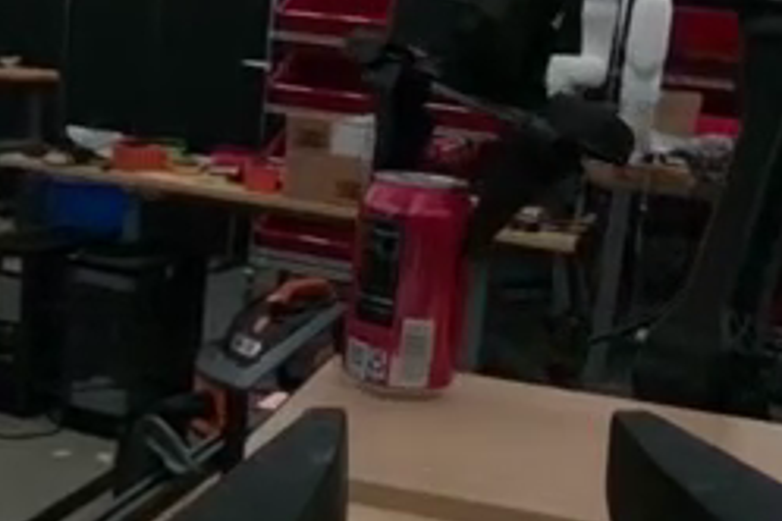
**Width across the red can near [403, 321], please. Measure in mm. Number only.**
62

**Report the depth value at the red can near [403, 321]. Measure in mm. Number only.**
564

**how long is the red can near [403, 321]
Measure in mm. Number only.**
122

